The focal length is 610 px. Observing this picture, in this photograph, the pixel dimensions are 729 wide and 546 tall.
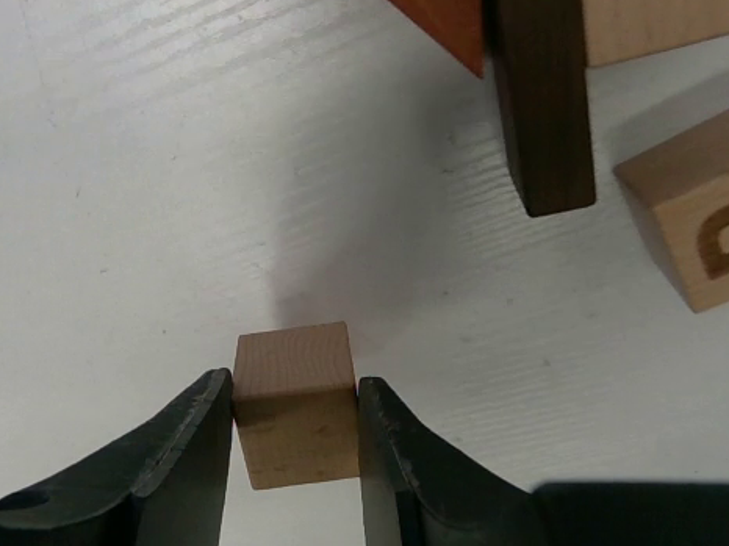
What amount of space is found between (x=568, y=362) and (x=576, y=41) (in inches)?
3.85

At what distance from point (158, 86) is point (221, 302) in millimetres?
64

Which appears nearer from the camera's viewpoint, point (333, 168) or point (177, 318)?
point (333, 168)

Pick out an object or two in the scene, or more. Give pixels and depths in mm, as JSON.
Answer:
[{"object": "pale cube", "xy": [293, 402], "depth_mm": 142}]

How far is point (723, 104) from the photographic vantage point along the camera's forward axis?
151mm

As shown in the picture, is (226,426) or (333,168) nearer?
(226,426)

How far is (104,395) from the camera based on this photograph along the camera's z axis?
0.666 ft

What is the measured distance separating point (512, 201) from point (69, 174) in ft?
0.399

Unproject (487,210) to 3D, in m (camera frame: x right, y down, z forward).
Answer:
(0.032, -0.016, 0.166)

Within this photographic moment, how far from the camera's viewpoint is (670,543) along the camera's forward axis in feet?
0.106

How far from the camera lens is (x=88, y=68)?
155 mm

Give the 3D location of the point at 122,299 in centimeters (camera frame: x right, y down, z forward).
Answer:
(-7.5, 0.8, 18.5)

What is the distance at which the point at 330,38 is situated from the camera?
14.9cm

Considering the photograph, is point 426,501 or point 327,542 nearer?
point 426,501

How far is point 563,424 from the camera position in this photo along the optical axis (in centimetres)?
19.5

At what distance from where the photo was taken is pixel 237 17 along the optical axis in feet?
0.486

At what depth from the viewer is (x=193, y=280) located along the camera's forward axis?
0.181 metres
